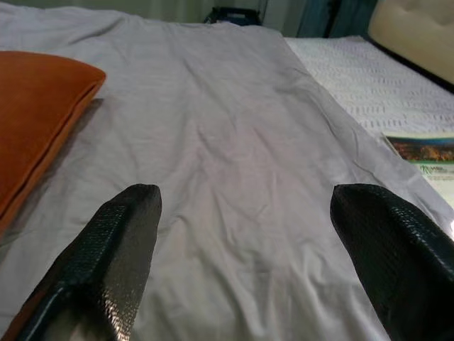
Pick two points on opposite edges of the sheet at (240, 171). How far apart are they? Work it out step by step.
Real span ≈ 63.4 cm
Edges: (51, 171), (418, 171)
Span in the image = 418 - 51 = 367 px
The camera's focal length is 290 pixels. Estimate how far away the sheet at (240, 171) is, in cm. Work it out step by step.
Distance from the camera = focal length * real span / span in the image = 290 * 63.4 / 367 = 50.1 cm
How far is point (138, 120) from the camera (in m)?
0.568
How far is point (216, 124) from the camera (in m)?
0.587
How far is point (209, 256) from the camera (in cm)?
35.8
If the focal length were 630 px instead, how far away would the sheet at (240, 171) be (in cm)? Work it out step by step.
Distance from the camera = focal length * real span / span in the image = 630 * 63.4 / 367 = 108.8 cm
